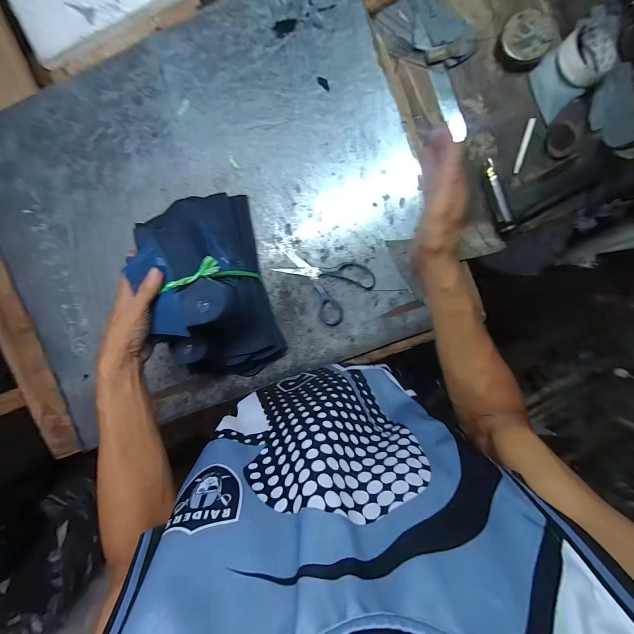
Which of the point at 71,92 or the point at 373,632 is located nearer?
the point at 373,632

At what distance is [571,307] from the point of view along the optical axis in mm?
1269

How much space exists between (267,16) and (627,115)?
620 mm

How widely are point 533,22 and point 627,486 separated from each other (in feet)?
5.151

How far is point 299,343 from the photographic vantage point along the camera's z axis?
506 mm

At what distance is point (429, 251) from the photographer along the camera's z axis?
12.80 inches

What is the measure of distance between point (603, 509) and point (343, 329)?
1.148 ft

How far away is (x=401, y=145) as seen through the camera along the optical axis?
46.4 centimetres

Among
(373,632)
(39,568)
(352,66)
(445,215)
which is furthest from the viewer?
(39,568)

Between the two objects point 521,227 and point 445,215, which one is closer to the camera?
point 445,215

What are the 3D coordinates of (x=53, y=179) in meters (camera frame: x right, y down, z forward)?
(-0.468, -0.245, 0.505)

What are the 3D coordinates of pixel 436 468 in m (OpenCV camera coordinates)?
(0.104, 0.132, 0.247)

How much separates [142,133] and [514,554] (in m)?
0.703

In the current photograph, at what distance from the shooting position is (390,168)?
470 millimetres

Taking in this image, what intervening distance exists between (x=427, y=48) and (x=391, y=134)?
0.154 metres

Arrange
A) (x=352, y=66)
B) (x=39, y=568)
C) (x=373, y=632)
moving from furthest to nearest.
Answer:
(x=39, y=568) > (x=352, y=66) > (x=373, y=632)

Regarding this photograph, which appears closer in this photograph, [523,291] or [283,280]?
[283,280]

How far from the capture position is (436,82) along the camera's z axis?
1.558 ft

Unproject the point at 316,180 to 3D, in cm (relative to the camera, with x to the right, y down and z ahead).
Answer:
(0.0, -23.2, 48.3)

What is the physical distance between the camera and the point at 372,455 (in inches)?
10.99

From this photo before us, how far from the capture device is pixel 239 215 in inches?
18.49

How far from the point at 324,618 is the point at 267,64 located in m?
0.669

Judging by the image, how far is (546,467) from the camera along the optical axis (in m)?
0.264
